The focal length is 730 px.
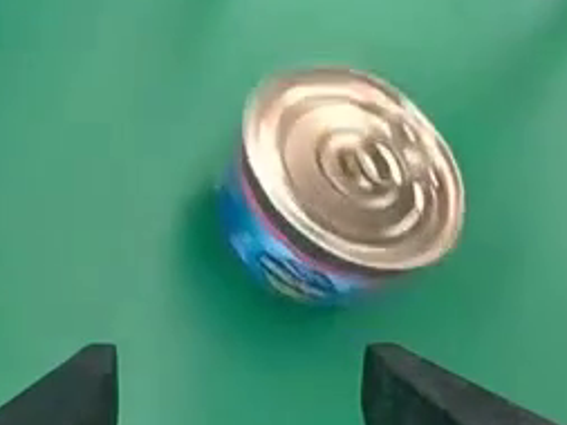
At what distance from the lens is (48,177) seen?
0.26 metres

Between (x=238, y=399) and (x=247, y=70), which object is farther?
(x=247, y=70)

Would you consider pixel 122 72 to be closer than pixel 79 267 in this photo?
No

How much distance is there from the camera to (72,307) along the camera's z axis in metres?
0.23

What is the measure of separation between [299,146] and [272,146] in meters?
0.01

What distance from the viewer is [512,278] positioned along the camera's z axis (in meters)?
0.33

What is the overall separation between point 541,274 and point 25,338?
0.23 metres

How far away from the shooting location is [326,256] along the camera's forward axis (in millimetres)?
242

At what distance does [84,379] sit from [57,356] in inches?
5.80

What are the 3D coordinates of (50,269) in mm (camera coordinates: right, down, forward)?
(-79, 19, 238)

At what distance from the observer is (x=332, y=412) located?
25.9 cm

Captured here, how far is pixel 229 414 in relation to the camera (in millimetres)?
241

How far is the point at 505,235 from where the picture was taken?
1.131ft

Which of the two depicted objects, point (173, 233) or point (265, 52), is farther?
point (265, 52)

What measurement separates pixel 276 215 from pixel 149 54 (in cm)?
11.0

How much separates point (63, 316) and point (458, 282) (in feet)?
0.55

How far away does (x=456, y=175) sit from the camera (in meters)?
0.28

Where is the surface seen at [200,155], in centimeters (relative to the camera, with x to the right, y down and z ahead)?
(-3.4, -2.3, 29.1)

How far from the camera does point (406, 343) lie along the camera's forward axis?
0.29m

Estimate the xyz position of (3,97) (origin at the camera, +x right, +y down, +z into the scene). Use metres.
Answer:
(-0.106, -0.044, 0.264)

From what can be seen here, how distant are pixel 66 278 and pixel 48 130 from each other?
0.06 metres
